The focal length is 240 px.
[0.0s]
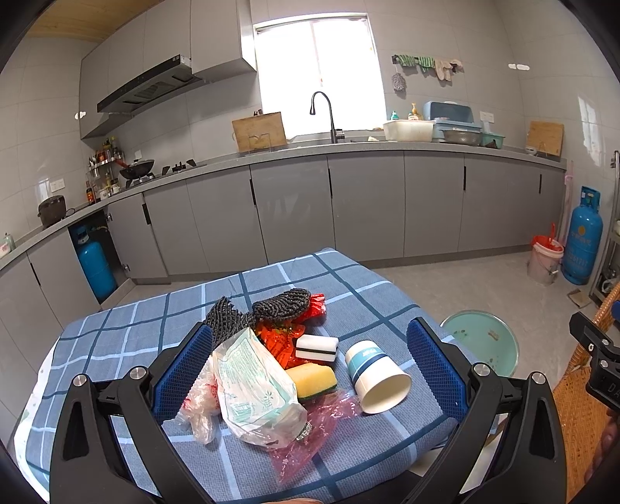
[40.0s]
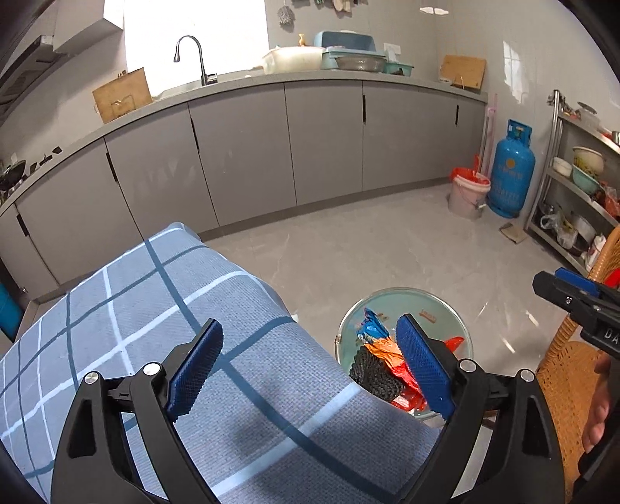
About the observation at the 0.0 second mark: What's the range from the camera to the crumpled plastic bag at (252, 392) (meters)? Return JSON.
{"answer_m": 0.23}
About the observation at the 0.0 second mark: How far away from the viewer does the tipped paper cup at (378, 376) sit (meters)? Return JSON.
{"answer_m": 0.24}
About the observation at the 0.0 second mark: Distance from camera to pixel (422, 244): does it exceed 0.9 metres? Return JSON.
{"answer": true}
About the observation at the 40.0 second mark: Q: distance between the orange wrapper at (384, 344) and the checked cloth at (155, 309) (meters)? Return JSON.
{"answer_m": 0.33}
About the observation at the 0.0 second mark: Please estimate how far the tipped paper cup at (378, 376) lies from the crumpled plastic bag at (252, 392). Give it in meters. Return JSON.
{"answer_m": 0.14}
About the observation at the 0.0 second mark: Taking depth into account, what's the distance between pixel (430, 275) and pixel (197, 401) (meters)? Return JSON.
{"answer_m": 1.42}
